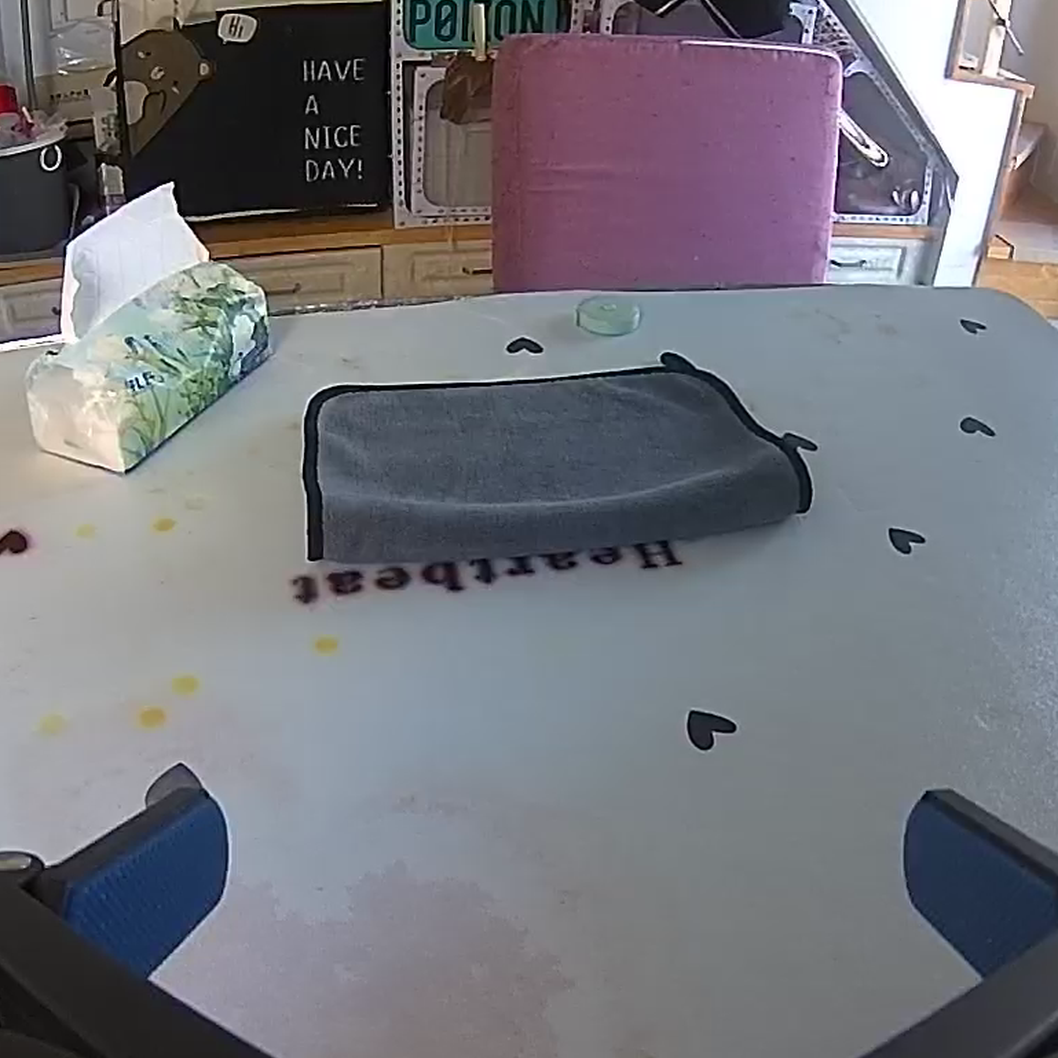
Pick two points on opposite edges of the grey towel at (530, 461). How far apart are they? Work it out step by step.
Physical size: about 29.5 cm
Opposite edges: (305, 484), (778, 437)
Size in the image = sqrt((778 - 305)^2 + (484 - 437)^2) = 475 px
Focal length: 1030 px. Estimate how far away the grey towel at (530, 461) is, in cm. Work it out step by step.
Depth = focal length * physical size / size in the image = 1030 * 29.5 / 475 = 64.0 cm
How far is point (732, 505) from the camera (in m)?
0.604
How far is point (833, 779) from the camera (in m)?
0.470
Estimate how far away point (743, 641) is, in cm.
54.0
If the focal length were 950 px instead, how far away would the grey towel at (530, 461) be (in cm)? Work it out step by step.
Depth = focal length * physical size / size in the image = 950 * 29.5 / 475 = 59.0 cm
